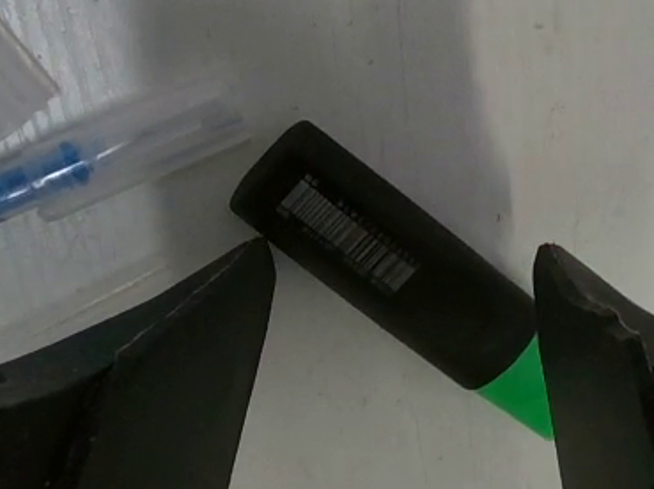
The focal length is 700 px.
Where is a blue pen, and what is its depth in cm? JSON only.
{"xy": [144, 140], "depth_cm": 13.5}
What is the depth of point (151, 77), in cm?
13.1
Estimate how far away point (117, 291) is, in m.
0.145
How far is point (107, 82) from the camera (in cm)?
12.9
